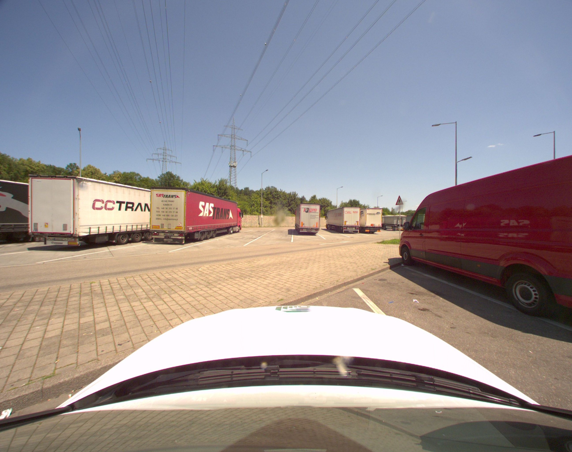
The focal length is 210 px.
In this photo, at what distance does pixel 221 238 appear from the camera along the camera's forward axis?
20.6 metres

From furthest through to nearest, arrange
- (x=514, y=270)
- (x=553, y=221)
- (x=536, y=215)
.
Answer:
(x=514, y=270) > (x=536, y=215) > (x=553, y=221)

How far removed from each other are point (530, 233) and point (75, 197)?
1735 cm

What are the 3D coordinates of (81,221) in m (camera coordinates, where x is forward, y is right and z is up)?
(11.69, -11.41, 0.18)

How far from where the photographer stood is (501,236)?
4.05 metres

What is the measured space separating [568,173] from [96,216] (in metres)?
18.1

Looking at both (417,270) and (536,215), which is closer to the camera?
(536,215)

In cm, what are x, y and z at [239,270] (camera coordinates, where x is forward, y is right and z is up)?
(650, -155, -138)

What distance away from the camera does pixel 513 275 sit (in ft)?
12.5

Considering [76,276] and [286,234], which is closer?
[76,276]

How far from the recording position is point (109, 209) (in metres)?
13.4

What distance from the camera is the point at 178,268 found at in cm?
738

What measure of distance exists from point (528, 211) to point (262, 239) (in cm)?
1857

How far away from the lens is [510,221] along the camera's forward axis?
3.90 meters

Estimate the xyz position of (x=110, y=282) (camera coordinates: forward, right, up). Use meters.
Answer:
(5.08, -4.27, -1.35)

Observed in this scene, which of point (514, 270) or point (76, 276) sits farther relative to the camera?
point (76, 276)

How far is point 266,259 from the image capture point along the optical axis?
828cm

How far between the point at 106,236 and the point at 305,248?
12165 mm

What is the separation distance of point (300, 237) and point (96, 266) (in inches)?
693

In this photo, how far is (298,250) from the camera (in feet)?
40.7

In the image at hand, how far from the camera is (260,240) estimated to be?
1973 centimetres

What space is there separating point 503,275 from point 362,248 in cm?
825

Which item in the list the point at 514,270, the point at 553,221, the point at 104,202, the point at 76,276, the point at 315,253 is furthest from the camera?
the point at 104,202
